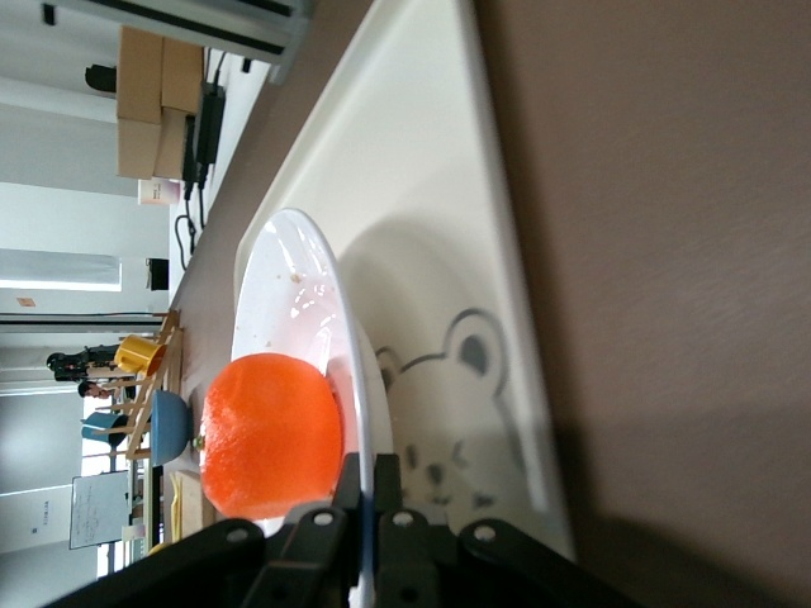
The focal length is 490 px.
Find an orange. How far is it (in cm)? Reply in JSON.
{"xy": [271, 456], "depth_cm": 19.9}
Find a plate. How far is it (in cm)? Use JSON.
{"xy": [294, 310], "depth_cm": 25.3}
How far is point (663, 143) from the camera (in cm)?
11.8
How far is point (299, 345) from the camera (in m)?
0.256
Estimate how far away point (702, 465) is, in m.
0.109
